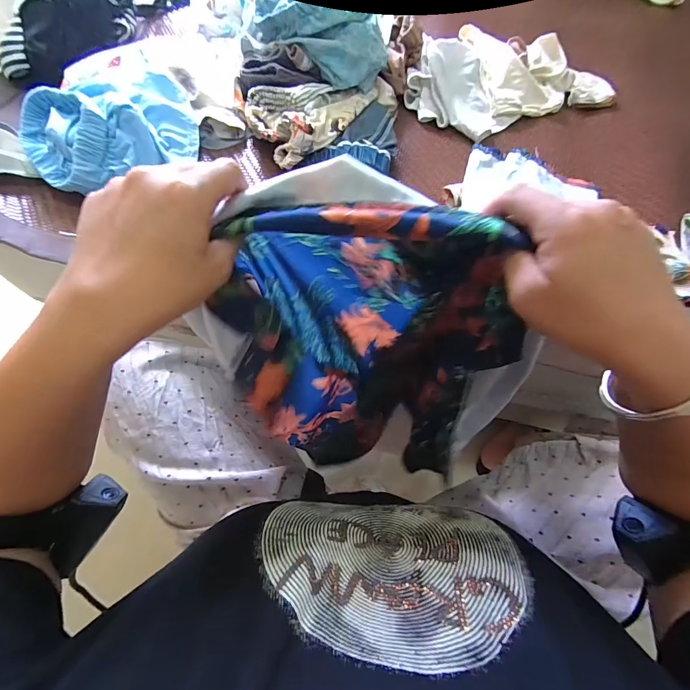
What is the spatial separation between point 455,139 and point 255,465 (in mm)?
633

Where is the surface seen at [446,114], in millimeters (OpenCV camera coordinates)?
(179, -406, 625)

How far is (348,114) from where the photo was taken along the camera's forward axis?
1.833 feet

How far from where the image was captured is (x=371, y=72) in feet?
1.87

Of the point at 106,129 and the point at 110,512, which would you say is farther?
the point at 106,129

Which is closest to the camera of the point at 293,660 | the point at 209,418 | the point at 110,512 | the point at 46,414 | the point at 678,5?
the point at 293,660

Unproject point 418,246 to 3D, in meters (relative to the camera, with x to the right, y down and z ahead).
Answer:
(0.052, -0.069, 0.251)

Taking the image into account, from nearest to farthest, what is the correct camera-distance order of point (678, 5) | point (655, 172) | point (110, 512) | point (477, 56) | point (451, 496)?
point (110, 512) → point (451, 496) → point (655, 172) → point (477, 56) → point (678, 5)

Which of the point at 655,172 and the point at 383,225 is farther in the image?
the point at 655,172

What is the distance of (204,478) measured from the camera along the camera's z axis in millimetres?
431

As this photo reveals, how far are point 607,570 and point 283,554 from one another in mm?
361

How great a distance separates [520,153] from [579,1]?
2.342 feet

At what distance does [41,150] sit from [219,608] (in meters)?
0.63

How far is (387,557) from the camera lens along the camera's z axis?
0.23 meters

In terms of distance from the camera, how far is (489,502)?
18.19 inches

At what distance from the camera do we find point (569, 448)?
0.45m

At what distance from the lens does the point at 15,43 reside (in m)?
0.58

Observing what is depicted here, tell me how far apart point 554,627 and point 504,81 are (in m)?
0.81

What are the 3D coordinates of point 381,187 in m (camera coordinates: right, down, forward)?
(0.023, -0.099, 0.224)

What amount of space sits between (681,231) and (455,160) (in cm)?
36.2

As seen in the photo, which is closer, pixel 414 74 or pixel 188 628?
pixel 188 628

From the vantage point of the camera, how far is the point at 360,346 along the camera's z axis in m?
0.42

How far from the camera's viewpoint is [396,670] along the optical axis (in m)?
0.17
